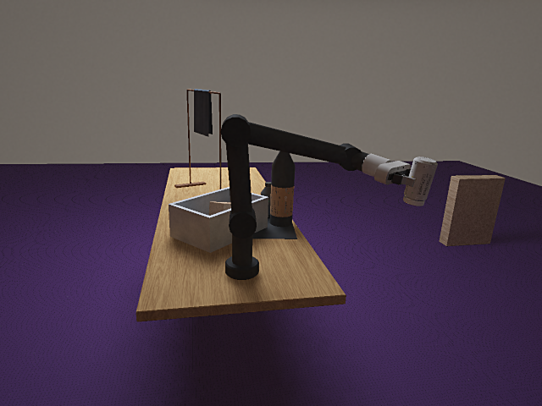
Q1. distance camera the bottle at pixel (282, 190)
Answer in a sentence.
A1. Along the camera's viewing axis, the bottle at pixel (282, 190) is 1.40 m out.

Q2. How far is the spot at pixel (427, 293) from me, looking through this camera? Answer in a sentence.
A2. The distance from the camera to the spot at pixel (427, 293) is 2.40 m.

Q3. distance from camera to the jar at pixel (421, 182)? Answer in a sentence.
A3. The jar at pixel (421, 182) appears at a camera distance of 1.02 m.

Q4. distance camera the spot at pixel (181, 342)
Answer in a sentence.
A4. The camera depth at the spot at pixel (181, 342) is 1.87 m.

